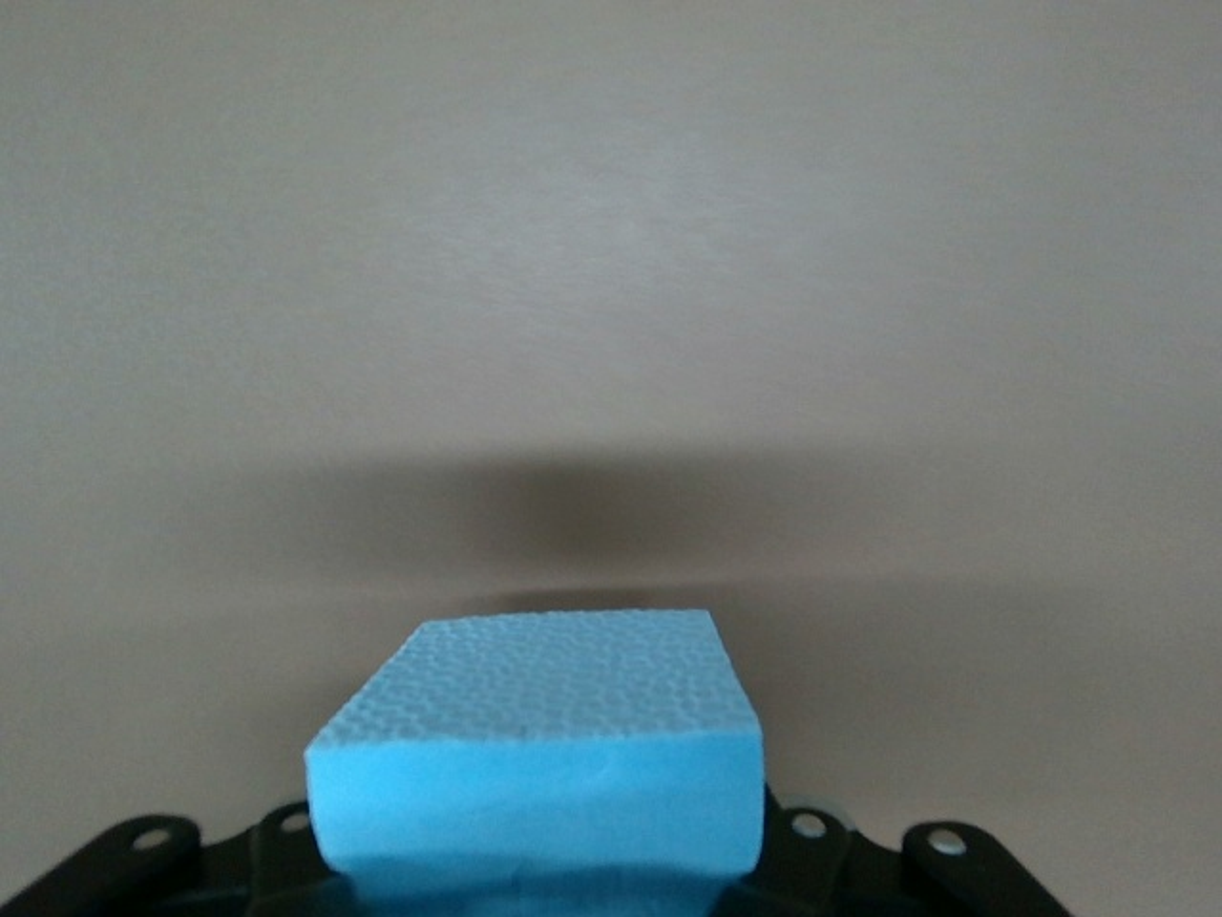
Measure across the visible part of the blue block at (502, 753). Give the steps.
Real span ≈ 6.0 cm
Edges: (306, 767), (761, 735)
Span in the image = √((761 - 306)² + (767 - 735)²) = 456 px
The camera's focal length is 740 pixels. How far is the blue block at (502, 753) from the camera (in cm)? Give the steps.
Depth = focal length × real span / span in the image = 740 × 6.0 / 456 = 9.7 cm
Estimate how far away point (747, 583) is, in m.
0.20
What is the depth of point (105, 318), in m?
0.18
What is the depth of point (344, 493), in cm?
19.0
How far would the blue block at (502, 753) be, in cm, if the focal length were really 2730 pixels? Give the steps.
Depth = focal length × real span / span in the image = 2730 × 6.0 / 456 = 35.9 cm
